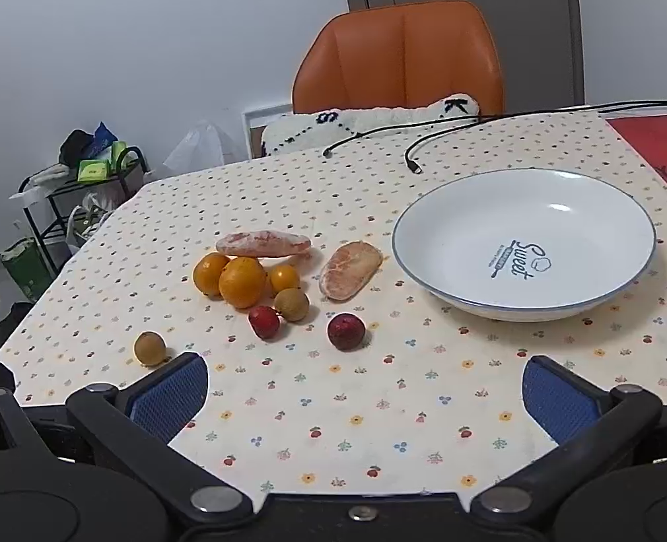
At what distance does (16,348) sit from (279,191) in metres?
0.365

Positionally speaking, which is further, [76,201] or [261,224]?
[76,201]

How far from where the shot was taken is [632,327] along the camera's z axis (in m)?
0.292

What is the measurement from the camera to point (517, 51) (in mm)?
1663

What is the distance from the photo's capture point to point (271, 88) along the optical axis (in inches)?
72.50

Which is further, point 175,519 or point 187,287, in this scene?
point 187,287

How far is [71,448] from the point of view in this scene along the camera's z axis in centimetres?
8.1

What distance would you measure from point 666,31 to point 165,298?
1.345 m

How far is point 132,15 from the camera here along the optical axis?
5.534ft

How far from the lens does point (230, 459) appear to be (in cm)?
28.4

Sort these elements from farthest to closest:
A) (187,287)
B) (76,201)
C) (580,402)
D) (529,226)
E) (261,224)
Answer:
1. (76,201)
2. (261,224)
3. (187,287)
4. (529,226)
5. (580,402)

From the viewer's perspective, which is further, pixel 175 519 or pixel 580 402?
pixel 580 402

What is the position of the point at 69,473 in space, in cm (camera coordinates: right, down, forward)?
(-3.8, 2.9, 5.8)

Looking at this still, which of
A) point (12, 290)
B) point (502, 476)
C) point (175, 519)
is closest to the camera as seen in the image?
point (175, 519)

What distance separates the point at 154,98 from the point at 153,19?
336mm

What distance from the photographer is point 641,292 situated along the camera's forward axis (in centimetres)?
31.6

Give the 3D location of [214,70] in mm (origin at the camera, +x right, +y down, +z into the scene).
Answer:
(-484, -789, 1810)

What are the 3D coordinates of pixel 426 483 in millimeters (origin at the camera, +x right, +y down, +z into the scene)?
(48, 114, 243)

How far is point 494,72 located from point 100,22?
167.5cm

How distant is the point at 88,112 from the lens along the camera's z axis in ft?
6.326

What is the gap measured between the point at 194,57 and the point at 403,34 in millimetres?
1119

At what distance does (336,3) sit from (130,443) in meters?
1.867

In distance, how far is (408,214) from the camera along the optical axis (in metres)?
0.410
